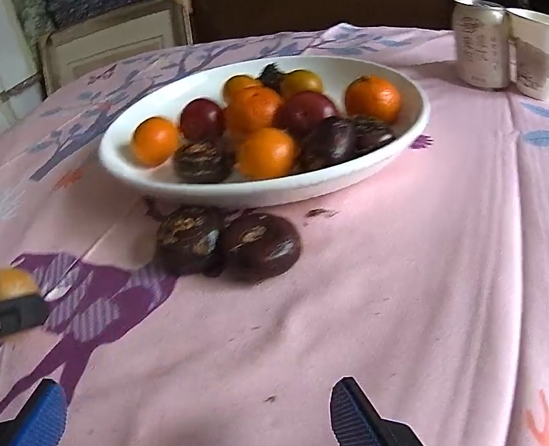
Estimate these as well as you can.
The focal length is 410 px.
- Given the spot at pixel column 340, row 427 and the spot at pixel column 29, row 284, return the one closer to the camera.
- the spot at pixel column 340, row 427
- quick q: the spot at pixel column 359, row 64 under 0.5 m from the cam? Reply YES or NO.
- YES
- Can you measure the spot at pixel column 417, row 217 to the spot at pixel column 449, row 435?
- 0.130 m
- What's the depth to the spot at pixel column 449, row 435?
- 0.125 m
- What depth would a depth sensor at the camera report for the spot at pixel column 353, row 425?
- 0.094 m
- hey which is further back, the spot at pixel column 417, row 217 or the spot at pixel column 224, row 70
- the spot at pixel column 224, row 70
